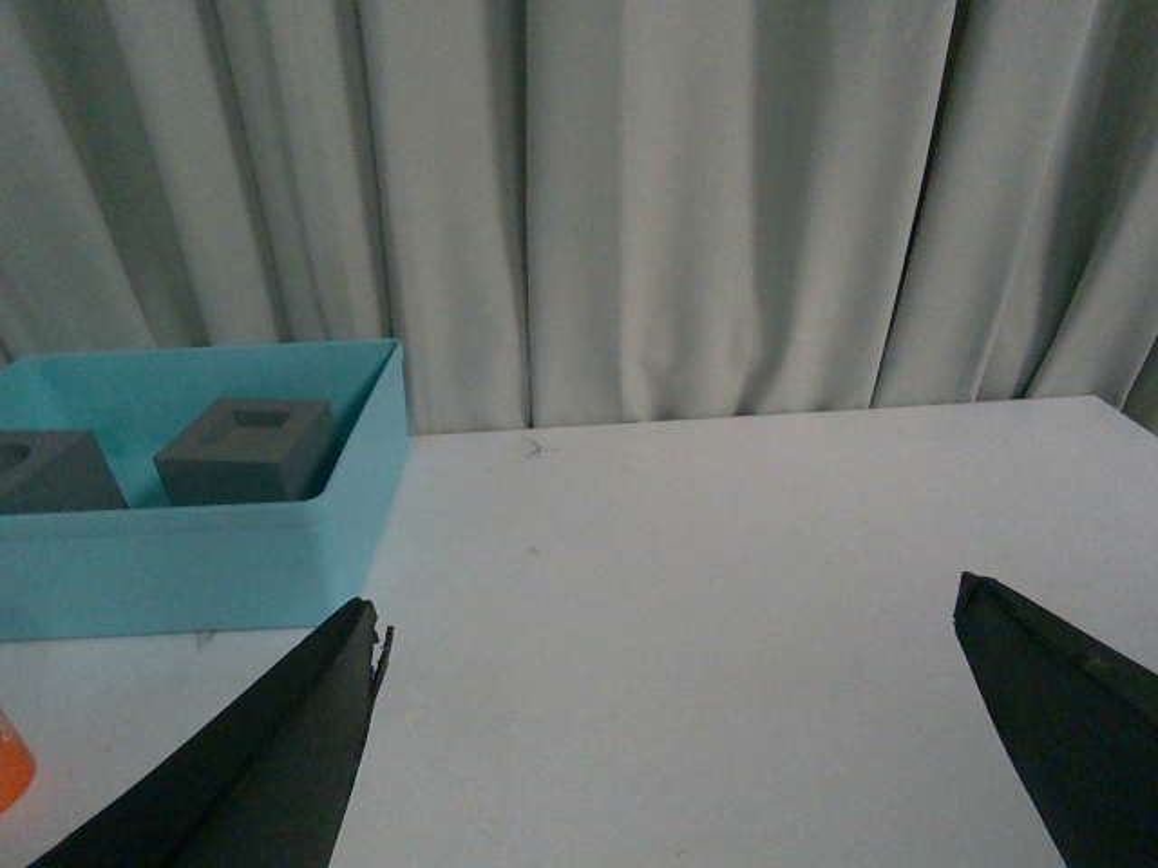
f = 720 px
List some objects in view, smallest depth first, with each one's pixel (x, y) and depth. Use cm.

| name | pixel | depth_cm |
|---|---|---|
| dark gray block | [40, 471] | 47.5 |
| dark gray block | [241, 449] | 48.8 |
| gray curtain | [560, 210] | 55.2 |

